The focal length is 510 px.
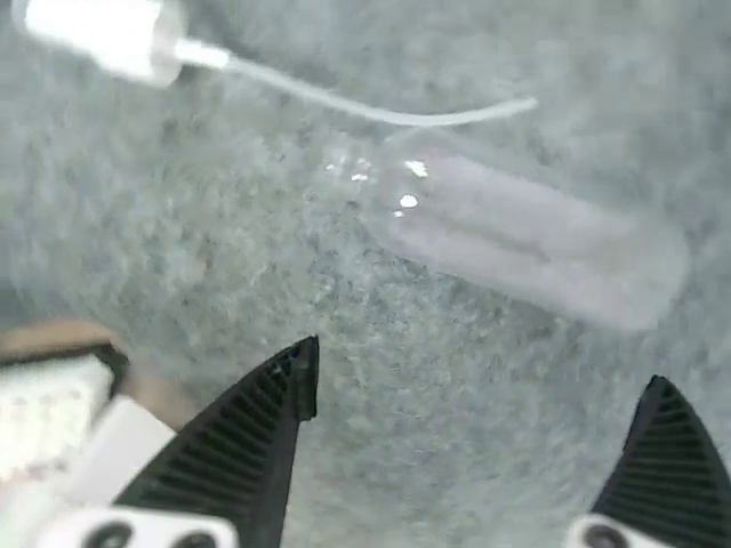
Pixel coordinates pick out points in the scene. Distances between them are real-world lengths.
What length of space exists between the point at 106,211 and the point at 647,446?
181 mm

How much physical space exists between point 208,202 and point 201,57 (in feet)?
0.16

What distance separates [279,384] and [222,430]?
0.062 ft

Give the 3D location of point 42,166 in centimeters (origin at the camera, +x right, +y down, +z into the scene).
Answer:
(-11.6, -3.8, 18.0)

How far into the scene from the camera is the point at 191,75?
6.75 inches

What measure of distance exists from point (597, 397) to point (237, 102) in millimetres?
188

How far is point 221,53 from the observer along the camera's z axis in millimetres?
162

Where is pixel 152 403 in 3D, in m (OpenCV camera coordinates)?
(-0.094, 0.054, 0.217)

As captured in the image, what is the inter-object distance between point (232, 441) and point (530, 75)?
0.15 metres

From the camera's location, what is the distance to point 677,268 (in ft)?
0.67

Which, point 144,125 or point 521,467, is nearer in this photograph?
point 144,125

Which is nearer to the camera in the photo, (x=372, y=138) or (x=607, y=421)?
(x=372, y=138)

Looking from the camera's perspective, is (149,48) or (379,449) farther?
(379,449)

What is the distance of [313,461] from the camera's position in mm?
232

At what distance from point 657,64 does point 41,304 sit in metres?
0.24

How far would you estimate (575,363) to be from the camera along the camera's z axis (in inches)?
8.56

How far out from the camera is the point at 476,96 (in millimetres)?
178

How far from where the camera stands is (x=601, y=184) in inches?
7.50

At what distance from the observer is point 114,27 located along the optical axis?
150 mm

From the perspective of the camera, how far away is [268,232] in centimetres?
19.1

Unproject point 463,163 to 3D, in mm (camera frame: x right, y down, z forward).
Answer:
(31, -40, 186)
